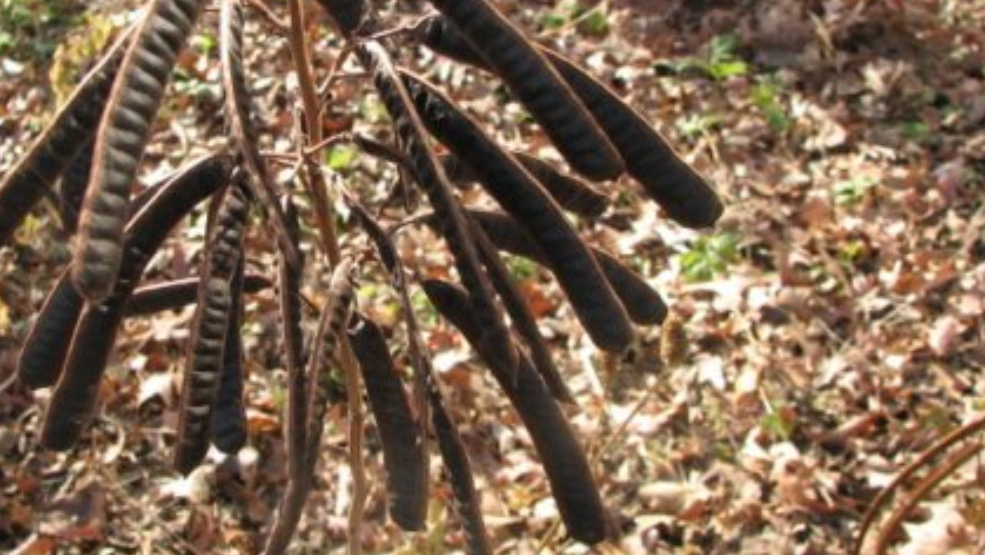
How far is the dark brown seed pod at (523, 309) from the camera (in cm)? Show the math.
Edges: (468, 213), (566, 403)
Real size: about 5.9 cm
Apparent size = sqrt((566 - 468)^2 + (403 - 213)^2) = 214 px
Focal length: about 1230 px
Distance = focal length * real size / apparent size = 1230 * 5.9 / 214 = 33.9 cm
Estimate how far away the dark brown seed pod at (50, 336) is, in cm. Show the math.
Edges: (68, 270), (28, 388)
Real size: about 3.4 cm
Apparent size = sqrt((68 - 28)^2 + (388 - 270)^2) = 125 px
Distance = focal length * real size / apparent size = 1230 * 3.4 / 125 = 33.5 cm
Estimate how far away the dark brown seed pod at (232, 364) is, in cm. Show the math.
Edges: (236, 268), (236, 453)
Real size: about 4.9 cm
Apparent size = 453 - 268 = 185 px
Distance = focal length * real size / apparent size = 1230 * 4.9 / 185 = 32.6 cm
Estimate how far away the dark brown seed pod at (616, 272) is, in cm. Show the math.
Edges: (470, 210), (665, 317)
Real size: about 6.5 cm
Apparent size = sqrt((665 - 470)^2 + (317 - 210)^2) = 222 px
Distance = focal length * real size / apparent size = 1230 * 6.5 / 222 = 36.0 cm
